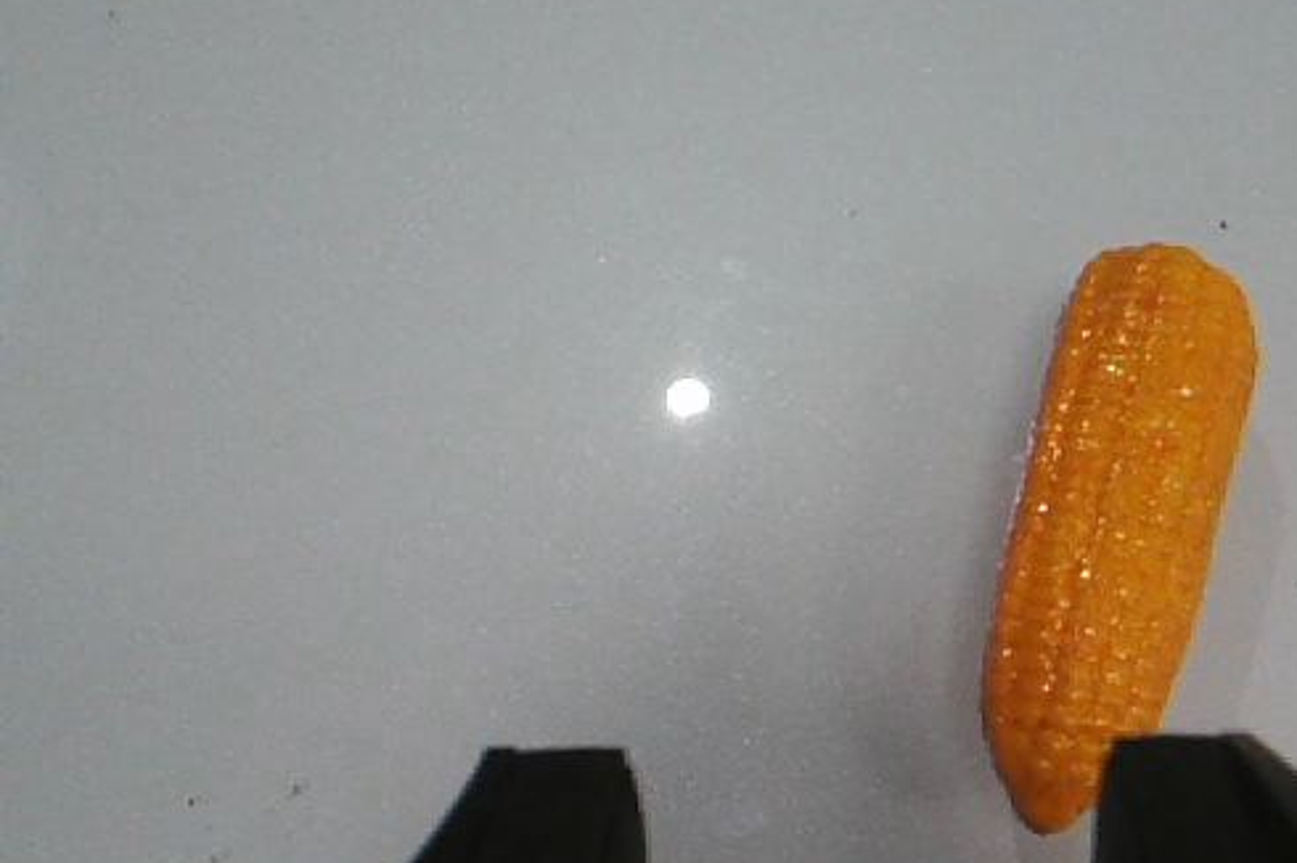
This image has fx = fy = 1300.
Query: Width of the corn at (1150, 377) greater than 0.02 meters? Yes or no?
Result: Yes.
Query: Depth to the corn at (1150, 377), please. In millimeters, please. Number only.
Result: 278
